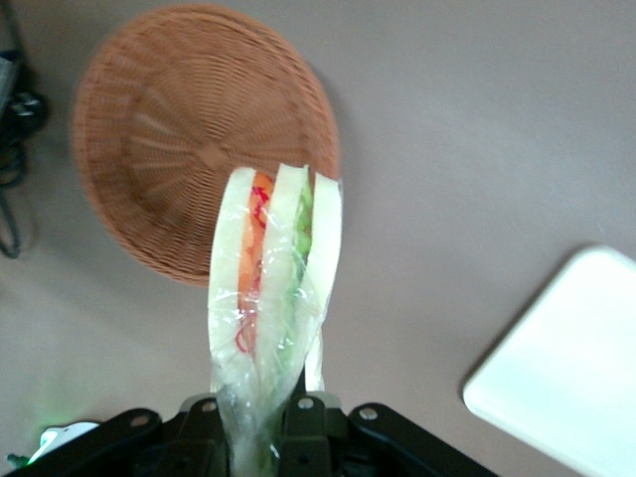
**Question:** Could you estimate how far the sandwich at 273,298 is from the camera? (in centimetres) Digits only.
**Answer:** 13.7

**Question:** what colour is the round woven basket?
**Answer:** orangey brown

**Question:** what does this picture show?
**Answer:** a black gripper holding a wrapped sandwich over a greyish surface, with a round wicker basket behind it, a white rounded object to the right and some dark cables at the left edge.

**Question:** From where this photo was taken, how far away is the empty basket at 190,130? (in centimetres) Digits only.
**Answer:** 44.6

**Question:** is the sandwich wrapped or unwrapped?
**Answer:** it's wrapped in clear plastic.

